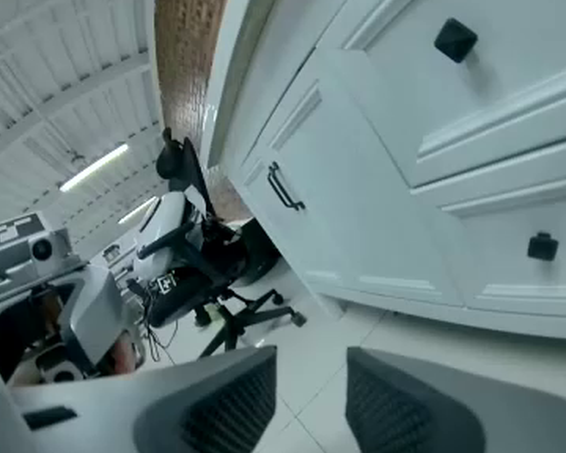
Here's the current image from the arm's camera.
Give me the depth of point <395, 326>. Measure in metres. About 0.569 m
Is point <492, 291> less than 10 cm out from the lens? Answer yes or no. No
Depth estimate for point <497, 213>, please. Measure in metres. About 0.193 m
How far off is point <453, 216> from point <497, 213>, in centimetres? About 5.4 cm
